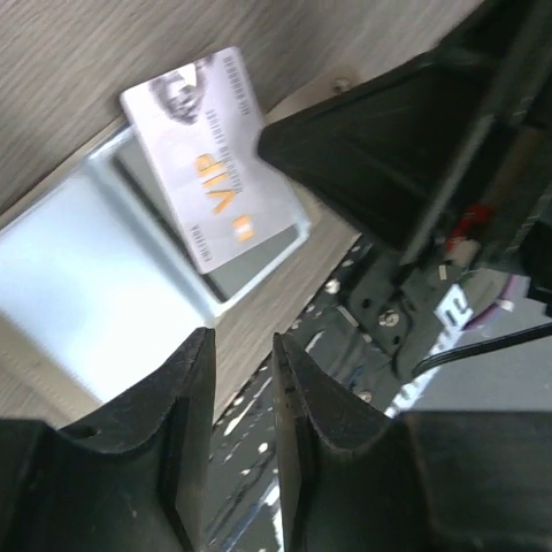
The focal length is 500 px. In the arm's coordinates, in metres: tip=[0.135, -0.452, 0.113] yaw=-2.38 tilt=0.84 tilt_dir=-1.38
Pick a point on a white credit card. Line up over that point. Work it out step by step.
White credit card: pixel (193, 108)
Going straight down, the gripper lands at: (145, 288)
Error right in the picture ≈ 0.022 m
Error up in the picture ≈ 0.077 m
Picture right, in the arm's axes = (cos(yaw), sin(yaw)) = (cos(-2.38), sin(-2.38)) = (-0.724, -0.690)
Picture up, in the arm's axes = (-sin(yaw), cos(yaw)) = (0.690, -0.724)
Move = error right × picture right + error up × picture up = 0.022 × (-0.724, -0.690) + 0.077 × (0.690, -0.724) = (0.037, -0.071) m
Goal = tip + move = (0.135, -0.452) + (0.037, -0.071) = (0.172, -0.523) m
Distance to move = √(0.037² + (-0.071)²) = 0.080 m
Lined up before moving (within 0.02 m)? 0.080 ≥ 0.02, so no
